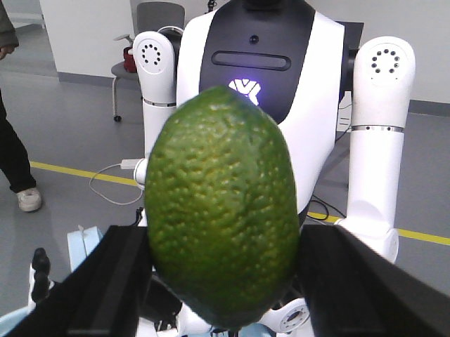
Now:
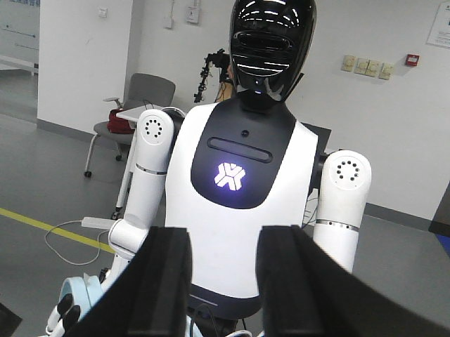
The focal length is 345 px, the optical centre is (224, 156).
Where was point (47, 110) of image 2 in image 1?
[64, 61]
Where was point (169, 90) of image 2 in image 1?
[179, 15]
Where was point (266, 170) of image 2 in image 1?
[284, 79]
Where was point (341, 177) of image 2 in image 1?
[377, 71]
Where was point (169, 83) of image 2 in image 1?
[177, 7]
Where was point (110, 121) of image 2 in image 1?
[126, 60]
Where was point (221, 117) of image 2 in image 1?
[224, 25]
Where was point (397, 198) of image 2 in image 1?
[444, 88]
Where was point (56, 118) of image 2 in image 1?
[74, 67]
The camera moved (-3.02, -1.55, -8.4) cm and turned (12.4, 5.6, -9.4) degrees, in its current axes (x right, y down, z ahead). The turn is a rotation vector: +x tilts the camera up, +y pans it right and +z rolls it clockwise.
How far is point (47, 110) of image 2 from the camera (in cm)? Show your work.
Same point in image 1: (64, 61)
Lens distortion: small
With the camera's turn undone = (64, 61) rotated by (-12.4, -5.6, 9.4) degrees = (41, 108)
Shift in x = 41 - 47 = -6 px, too small to triangulate
Depth ≈ 397.7 cm
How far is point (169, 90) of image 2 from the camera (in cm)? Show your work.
Same point in image 1: (179, 15)
Lens distortion: small
With the camera's turn undone = (179, 15) rotated by (-12.4, -5.6, 9.4) degrees = (165, 87)
Shift in x = 165 - 169 = -4 px, too small to triangulate
Depth ≈ 324.2 cm
